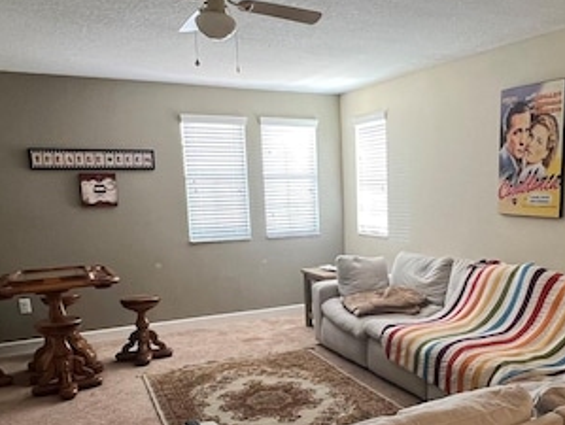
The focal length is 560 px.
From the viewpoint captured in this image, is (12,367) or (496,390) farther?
(12,367)

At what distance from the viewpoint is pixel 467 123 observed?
4468 millimetres

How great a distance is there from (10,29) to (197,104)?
217 cm

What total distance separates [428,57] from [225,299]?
320cm

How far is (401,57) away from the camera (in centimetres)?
456

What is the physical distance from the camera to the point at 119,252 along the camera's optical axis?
5.69 m

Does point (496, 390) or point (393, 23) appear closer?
point (496, 390)

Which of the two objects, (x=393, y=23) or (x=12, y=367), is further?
(x=12, y=367)

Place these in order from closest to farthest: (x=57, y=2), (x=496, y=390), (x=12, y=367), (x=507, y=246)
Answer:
(x=496, y=390)
(x=57, y=2)
(x=507, y=246)
(x=12, y=367)

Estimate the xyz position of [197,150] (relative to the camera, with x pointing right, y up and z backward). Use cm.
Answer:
(-80, 59, -596)

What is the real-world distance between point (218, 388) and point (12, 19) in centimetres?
260

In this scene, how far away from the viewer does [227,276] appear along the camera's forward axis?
240 inches

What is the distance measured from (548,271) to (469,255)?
3.16ft

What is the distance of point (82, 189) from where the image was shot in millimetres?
5529

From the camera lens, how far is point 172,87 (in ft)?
19.2

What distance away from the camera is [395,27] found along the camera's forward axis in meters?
3.68

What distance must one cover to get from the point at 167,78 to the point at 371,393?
3502mm

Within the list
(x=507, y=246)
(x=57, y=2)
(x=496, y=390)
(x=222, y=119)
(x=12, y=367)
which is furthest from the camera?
(x=222, y=119)

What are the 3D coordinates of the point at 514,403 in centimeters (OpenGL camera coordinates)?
(69, -57, -152)

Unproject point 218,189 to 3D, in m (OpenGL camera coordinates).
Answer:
(-0.62, 0.20, -6.03)

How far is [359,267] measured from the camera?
4969mm

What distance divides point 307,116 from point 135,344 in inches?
118

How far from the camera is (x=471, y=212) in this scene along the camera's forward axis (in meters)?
4.45
